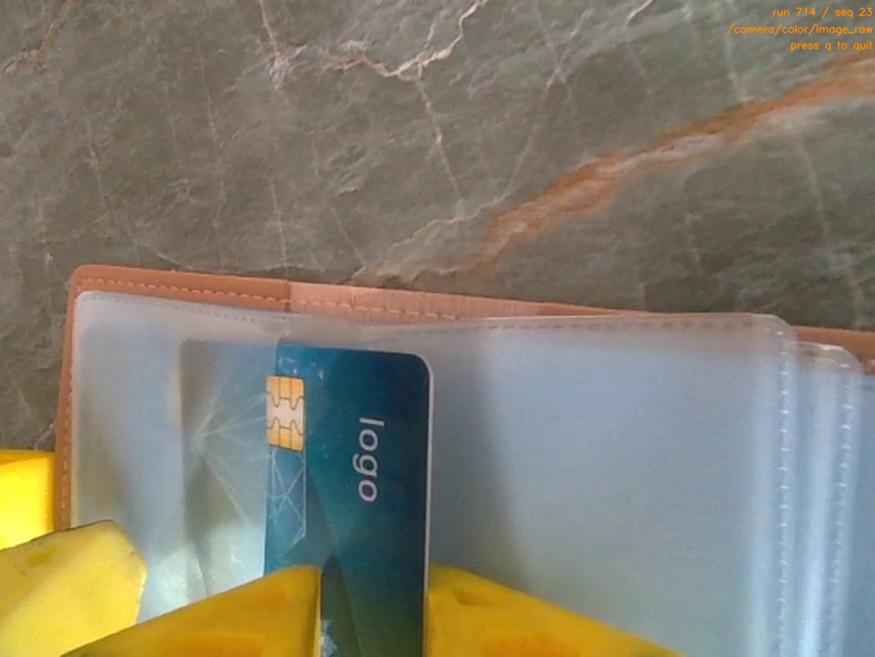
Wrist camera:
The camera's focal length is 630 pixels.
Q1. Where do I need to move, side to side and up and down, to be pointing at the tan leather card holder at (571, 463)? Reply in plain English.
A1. To center the tan leather card holder at (571, 463) on the tool axis, the gripper moves 26 mm right and 24 mm up.

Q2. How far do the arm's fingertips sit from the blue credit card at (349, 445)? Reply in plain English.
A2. Distance from the claw tips to the blue credit card at (349, 445) is estimated at 24 mm.

